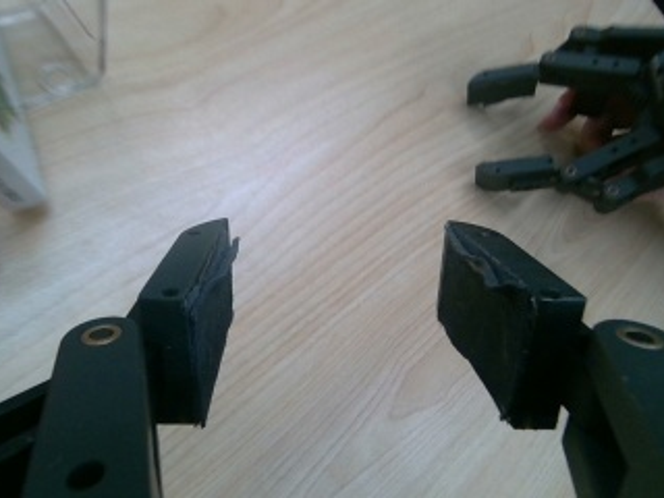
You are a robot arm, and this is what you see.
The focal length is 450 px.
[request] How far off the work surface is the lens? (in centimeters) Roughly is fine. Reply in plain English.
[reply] It's 20 cm up.
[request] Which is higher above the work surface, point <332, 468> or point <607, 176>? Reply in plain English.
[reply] It's point <607, 176>.
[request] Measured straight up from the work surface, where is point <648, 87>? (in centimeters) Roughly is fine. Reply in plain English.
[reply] It's 7 cm up.
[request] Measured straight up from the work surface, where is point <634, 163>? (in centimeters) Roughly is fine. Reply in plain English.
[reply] It's 6 cm up.
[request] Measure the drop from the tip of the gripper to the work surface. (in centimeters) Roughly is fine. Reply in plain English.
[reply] The tips are 10 cm up.
